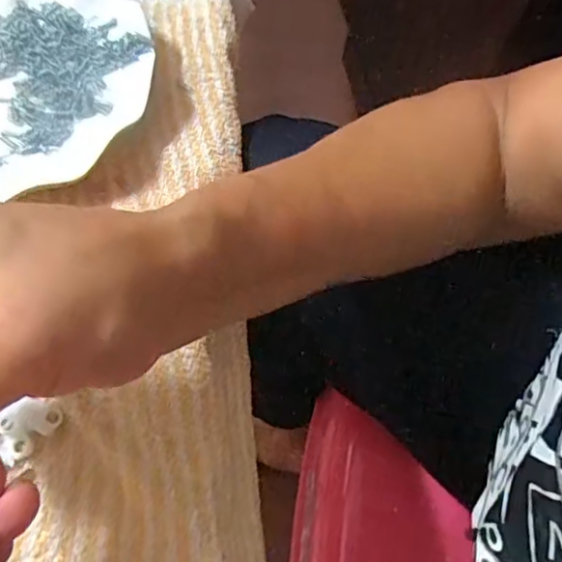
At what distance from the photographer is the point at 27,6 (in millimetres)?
335

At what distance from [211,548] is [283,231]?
0.125 m

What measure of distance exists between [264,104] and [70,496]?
96.3 centimetres

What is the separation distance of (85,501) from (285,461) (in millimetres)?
440

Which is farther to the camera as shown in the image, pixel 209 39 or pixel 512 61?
pixel 512 61

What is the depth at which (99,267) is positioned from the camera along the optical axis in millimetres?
158

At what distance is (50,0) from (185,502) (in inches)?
11.40

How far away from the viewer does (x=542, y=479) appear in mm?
256

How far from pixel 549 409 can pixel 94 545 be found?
191 mm

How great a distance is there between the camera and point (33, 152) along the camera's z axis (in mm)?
292

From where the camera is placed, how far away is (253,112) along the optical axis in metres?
1.102

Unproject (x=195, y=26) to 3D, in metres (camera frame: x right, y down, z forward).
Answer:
(-0.054, -0.160, 0.359)

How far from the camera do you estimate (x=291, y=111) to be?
113.2 centimetres

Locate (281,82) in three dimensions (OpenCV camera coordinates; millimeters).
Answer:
(-1, -373, 1094)

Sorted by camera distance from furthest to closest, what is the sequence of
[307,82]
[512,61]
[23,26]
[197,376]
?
[307,82], [512,61], [23,26], [197,376]

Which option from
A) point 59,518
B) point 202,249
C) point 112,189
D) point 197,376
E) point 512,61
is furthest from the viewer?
point 512,61

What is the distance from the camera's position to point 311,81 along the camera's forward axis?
111.4cm

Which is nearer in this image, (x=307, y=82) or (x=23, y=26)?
(x=23, y=26)

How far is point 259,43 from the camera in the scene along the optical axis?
1055 mm

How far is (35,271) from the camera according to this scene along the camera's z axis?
14.9 centimetres

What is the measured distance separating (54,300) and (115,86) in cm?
19.6

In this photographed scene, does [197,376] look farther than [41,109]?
No

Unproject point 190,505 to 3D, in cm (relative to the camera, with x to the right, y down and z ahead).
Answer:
(-3.6, 8.7, 23.7)
